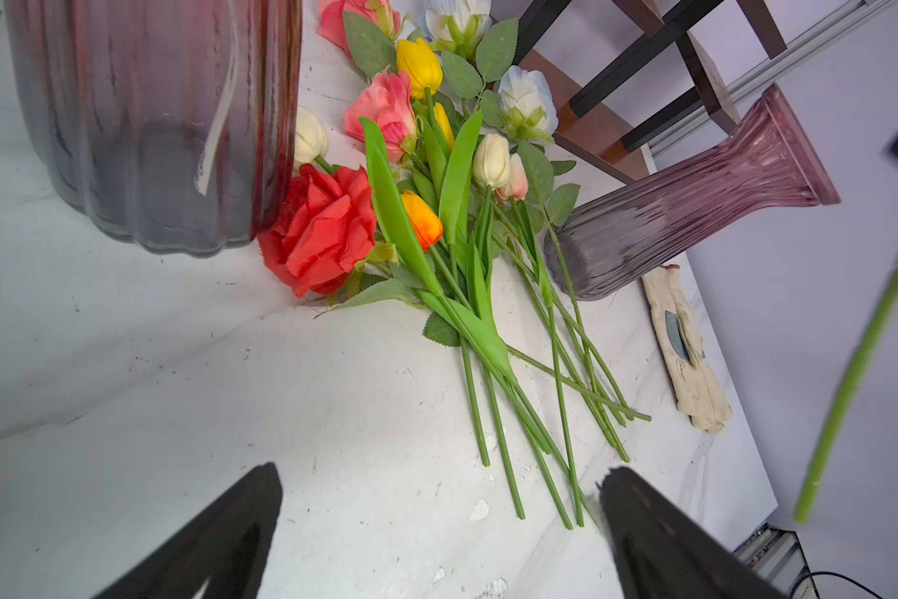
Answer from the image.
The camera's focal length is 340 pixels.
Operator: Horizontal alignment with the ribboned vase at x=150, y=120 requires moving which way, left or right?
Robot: left
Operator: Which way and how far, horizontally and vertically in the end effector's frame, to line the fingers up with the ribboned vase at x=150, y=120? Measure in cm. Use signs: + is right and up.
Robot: [-10.0, 8.6]
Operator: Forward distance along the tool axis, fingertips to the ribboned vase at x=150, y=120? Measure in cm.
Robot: 6.5
